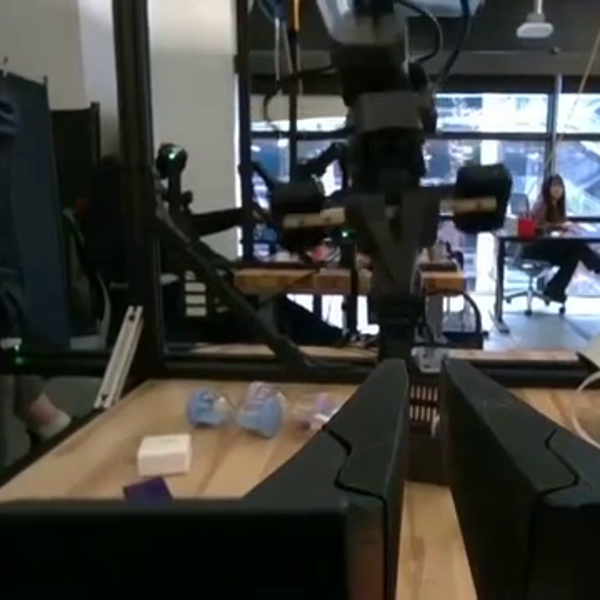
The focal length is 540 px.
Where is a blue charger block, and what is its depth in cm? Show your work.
Pixel: (207, 407)
Endpoints: (189, 408), (230, 408)
Size in pixels = 230 - 189 = 41 px
Real size ≈ 4.7 cm
Depth = focal length · real size / size in pixels = 540 · 4.7 / 41 = 61.9 cm
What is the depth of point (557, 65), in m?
4.33
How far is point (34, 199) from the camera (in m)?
3.22
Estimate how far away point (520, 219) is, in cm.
411.2
